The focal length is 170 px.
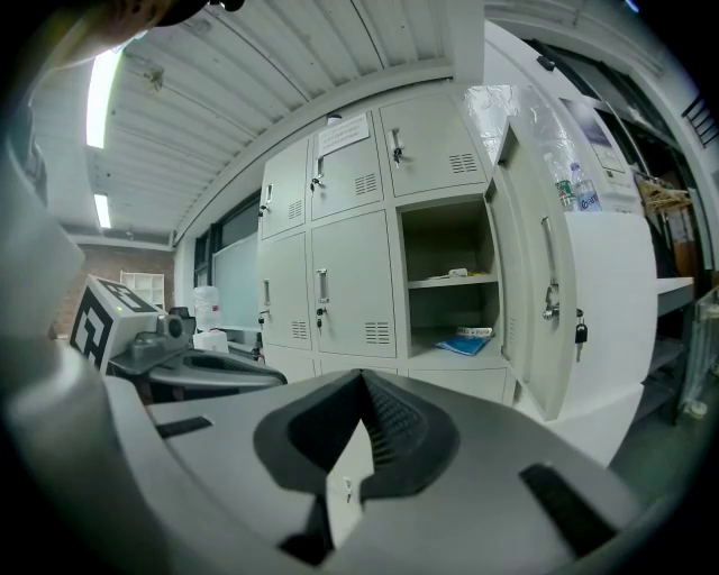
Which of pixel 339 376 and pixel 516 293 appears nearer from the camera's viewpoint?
pixel 339 376

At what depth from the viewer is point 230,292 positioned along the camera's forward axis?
230.7 cm

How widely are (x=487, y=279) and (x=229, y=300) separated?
314.5cm

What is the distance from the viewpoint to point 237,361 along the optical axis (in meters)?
0.134

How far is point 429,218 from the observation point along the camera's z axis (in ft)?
1.739

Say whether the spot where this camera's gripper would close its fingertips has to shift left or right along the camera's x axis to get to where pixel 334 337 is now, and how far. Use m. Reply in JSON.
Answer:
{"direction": "left", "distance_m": 0.082}

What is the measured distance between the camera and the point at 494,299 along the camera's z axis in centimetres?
50.5

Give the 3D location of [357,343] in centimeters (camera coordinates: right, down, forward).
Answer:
(-1.3, 16.7, 48.9)

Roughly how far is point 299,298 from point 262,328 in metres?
0.270

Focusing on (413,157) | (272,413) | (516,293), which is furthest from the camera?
(413,157)

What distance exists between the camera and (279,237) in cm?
62.7

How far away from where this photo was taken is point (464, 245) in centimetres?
72.5

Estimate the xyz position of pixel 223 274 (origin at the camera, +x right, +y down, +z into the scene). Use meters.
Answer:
(-2.405, -0.217, 2.447)

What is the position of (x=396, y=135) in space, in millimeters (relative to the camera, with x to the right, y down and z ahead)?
(111, -499, 441)

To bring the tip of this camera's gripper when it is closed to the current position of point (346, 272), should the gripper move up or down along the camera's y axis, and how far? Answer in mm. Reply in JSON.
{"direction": "up", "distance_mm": 97}

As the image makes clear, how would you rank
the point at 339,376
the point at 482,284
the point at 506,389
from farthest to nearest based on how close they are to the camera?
the point at 482,284 > the point at 506,389 > the point at 339,376

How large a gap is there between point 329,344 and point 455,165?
2.150 feet

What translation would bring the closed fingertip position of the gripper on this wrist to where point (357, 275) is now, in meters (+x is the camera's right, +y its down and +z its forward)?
(-0.006, -0.086, 0.383)

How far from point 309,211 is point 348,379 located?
0.603 m

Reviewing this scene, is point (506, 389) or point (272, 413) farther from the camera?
point (506, 389)

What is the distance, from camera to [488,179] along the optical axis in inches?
13.55

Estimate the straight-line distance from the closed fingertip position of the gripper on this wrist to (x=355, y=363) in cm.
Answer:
42.5

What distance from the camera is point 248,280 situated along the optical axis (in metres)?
2.089

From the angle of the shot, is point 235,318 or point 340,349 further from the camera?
point 235,318

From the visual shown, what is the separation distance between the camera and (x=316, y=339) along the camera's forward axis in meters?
0.550

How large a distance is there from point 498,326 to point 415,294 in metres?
0.411

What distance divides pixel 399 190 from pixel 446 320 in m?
0.620
